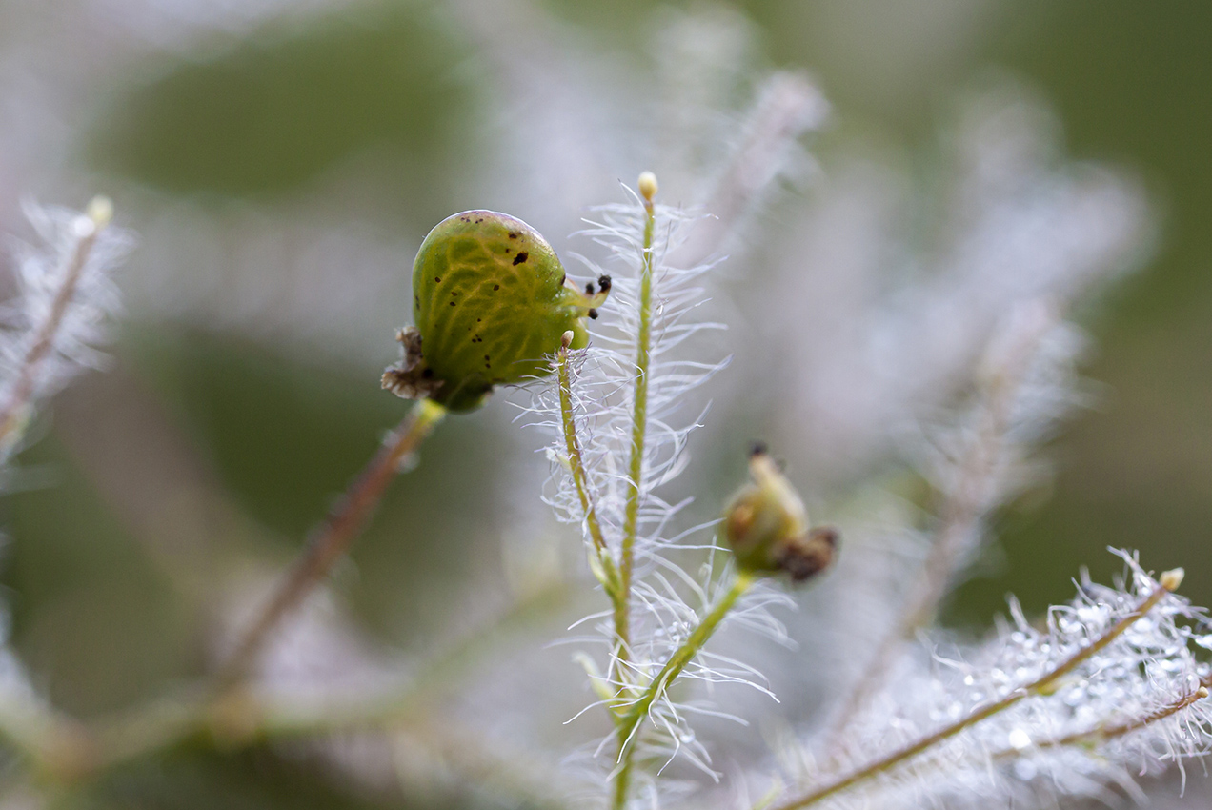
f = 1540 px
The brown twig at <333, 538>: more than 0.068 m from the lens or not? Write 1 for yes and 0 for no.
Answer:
0
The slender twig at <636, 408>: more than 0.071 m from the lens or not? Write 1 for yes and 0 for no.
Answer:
0
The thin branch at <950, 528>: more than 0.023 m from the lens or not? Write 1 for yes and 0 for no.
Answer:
1
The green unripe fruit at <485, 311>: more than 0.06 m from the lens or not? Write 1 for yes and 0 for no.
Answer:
0
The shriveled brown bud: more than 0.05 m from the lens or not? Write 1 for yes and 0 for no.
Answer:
0
